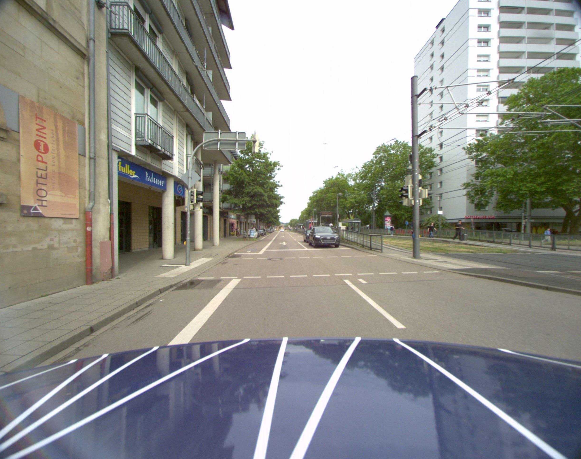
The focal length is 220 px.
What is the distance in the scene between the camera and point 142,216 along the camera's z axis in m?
13.6

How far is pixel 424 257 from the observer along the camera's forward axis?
10.8m

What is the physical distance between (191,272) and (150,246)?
9.58m

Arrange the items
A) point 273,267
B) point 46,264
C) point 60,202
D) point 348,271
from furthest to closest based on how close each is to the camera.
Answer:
1. point 273,267
2. point 348,271
3. point 60,202
4. point 46,264

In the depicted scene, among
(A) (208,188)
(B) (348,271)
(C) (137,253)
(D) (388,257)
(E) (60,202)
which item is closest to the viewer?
(E) (60,202)

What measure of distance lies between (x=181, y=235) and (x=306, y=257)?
553 inches

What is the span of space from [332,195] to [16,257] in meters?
61.3

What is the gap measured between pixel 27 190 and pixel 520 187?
39521mm

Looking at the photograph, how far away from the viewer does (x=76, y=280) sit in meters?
4.92

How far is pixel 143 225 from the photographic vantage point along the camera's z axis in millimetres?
13632

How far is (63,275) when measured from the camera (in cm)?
463

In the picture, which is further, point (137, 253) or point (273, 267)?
point (137, 253)

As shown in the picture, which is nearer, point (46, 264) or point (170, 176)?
point (46, 264)

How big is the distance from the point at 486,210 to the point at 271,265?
49392mm

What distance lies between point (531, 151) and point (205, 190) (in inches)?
1545

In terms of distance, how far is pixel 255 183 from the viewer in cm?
2620

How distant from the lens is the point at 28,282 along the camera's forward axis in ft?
13.0

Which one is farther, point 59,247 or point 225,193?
point 225,193

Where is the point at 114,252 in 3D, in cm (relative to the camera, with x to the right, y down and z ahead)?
(-524, 69, 628)

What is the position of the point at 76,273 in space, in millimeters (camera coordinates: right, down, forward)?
(-5014, 1029, 4909)

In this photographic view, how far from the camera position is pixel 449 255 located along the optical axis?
11552 millimetres

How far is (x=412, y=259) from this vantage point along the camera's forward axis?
10018 millimetres

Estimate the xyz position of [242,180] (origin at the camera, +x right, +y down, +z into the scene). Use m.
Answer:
(-5.80, -5.75, 25.50)
